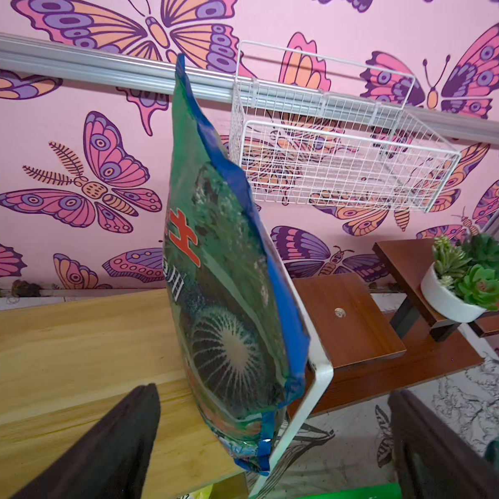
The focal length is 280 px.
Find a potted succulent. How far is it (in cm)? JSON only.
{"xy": [466, 281], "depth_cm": 33.9}
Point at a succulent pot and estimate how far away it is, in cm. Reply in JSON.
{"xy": [463, 312], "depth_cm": 34.8}
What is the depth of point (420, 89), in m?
0.46
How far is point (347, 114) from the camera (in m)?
0.42
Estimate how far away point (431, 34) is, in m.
0.41
